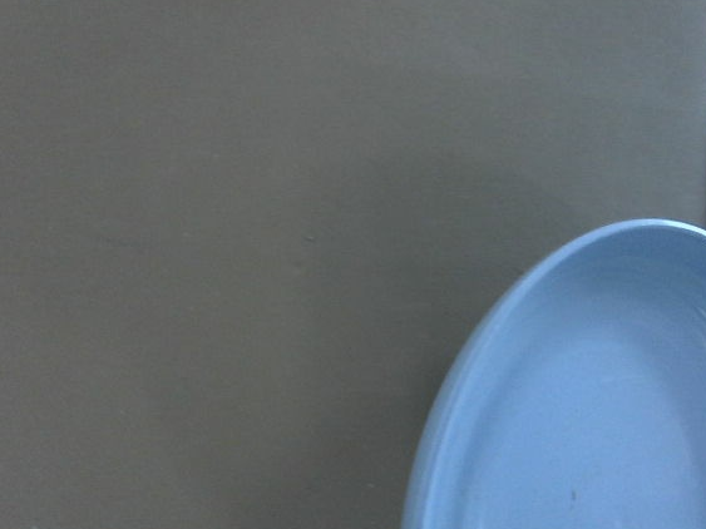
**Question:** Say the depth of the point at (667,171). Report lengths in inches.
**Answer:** Estimated at 9.6 inches.

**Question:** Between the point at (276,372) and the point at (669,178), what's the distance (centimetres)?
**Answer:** 18.0 centimetres or so.

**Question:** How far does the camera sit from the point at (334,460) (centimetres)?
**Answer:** The point at (334,460) sits about 20.2 centimetres away.

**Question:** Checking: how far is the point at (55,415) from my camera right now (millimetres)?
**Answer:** Approximately 183 millimetres.

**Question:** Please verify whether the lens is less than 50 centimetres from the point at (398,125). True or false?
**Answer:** true

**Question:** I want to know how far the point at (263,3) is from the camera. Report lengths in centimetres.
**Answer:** Depth: 20.5 centimetres.

